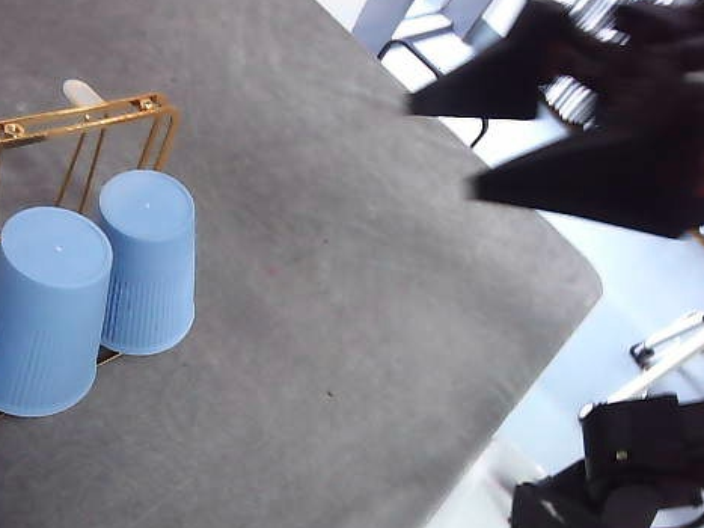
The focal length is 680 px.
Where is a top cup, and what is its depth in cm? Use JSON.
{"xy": [146, 210], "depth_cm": 40.8}
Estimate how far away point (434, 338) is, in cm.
69.1
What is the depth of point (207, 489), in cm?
48.4
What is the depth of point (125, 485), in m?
0.461
